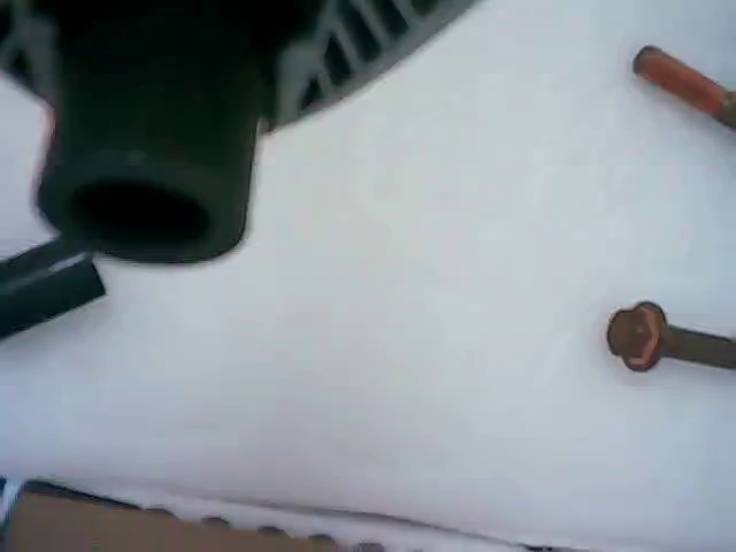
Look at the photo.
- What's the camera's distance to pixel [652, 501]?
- That's 10.6 inches.
